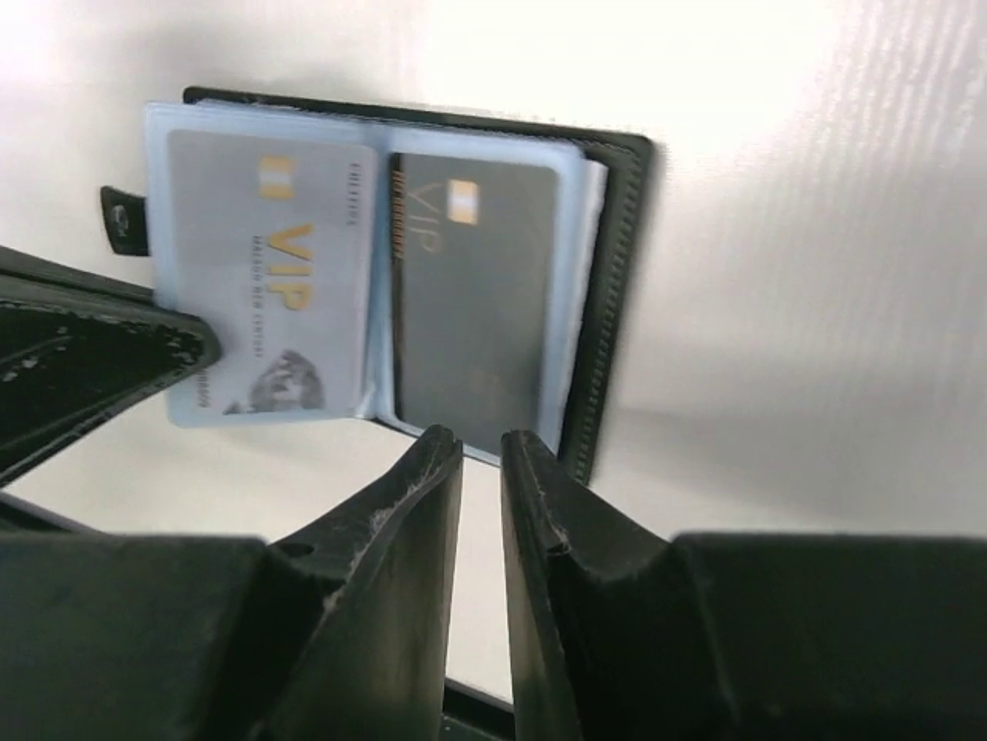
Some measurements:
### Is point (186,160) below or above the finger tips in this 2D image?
Above.

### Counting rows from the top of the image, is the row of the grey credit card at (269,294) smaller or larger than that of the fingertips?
Smaller.

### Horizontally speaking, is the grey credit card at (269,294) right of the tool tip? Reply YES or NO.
NO.

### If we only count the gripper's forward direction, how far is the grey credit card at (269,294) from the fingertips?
~5.0 cm.

